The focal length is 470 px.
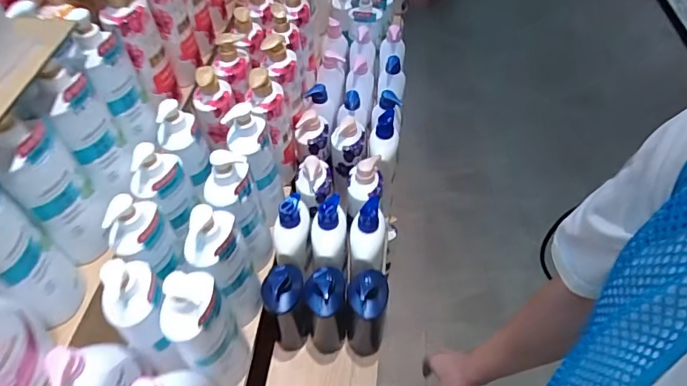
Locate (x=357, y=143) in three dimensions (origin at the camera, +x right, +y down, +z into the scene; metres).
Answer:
(0.029, -0.101, 0.943)

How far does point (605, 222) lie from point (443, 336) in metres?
1.370

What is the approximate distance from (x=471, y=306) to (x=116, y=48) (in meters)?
1.414

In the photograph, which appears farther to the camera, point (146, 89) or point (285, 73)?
point (285, 73)

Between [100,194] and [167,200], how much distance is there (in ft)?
0.306

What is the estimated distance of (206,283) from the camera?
0.599 m

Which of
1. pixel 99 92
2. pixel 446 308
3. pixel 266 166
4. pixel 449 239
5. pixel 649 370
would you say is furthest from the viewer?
pixel 449 239

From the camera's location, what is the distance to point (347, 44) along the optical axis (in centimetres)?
131.2

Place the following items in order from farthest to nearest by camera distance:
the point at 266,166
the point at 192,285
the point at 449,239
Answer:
the point at 449,239, the point at 266,166, the point at 192,285

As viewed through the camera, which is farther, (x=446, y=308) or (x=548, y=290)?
(x=446, y=308)

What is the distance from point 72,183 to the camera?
0.618 meters

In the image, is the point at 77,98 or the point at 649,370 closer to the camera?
the point at 649,370

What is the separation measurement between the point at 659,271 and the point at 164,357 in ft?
2.021

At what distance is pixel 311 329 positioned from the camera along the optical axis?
89.4 centimetres

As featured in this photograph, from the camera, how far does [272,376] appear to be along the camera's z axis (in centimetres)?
85.5

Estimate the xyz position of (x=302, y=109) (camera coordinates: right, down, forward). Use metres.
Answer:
(-0.089, -0.181, 1.001)

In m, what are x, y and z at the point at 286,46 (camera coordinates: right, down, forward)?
(-0.116, -0.297, 0.940)

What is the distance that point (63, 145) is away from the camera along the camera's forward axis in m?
0.609

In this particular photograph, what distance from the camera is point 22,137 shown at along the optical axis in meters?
0.552

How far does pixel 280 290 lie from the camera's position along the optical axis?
74.5cm

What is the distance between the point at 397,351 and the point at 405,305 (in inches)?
6.37

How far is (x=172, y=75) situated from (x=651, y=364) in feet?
2.724

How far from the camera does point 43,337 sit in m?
0.583
